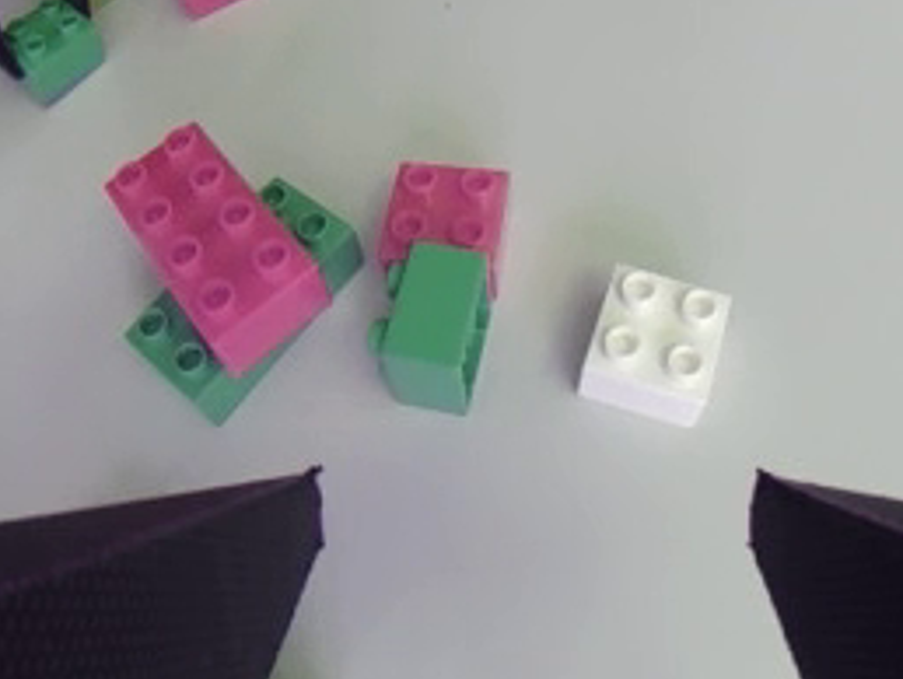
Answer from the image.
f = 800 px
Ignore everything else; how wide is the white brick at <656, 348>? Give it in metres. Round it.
Roughly 0.03 m.
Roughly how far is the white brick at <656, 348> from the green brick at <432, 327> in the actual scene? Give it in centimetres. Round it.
Approximately 5 cm.
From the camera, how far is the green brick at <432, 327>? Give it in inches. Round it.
7 in from the camera.
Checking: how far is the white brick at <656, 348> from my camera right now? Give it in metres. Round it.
Its depth is about 0.19 m.
